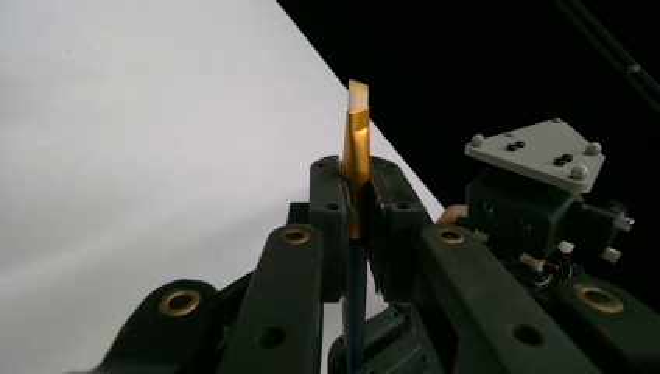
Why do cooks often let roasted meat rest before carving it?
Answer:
Resting helps the meat hold on to its juices when it is cut.
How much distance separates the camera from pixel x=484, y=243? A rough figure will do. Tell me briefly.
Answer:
18 centimeters.
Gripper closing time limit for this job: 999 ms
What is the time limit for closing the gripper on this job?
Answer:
The gripper closing time limit is 999 ms.
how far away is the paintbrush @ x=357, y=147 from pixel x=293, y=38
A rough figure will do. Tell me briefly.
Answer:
Estimated: 44 centimeters.
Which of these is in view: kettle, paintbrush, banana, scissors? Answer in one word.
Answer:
Paintbrush
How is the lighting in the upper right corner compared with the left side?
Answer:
Much darker
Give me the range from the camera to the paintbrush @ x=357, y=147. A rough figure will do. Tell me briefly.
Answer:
10 centimeters from the camera.
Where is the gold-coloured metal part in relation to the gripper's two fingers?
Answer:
It is held between the two gripper fingers.
